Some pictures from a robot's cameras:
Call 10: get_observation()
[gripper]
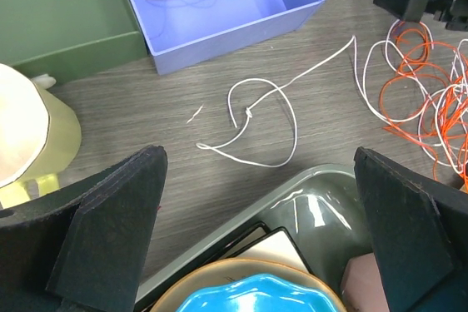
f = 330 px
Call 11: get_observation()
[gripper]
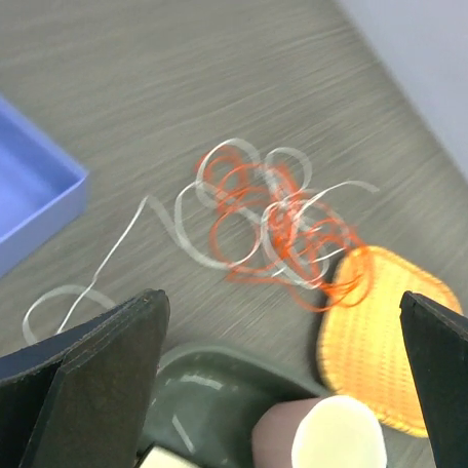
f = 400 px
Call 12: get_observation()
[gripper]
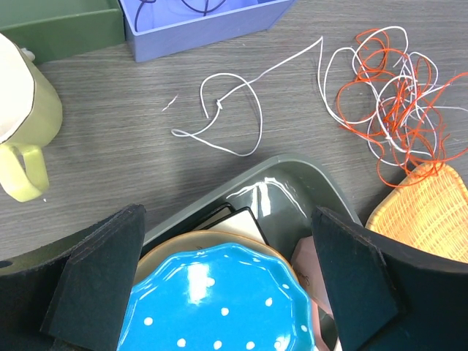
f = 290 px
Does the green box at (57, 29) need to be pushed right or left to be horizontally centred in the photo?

right

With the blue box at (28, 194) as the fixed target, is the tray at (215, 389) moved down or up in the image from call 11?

up

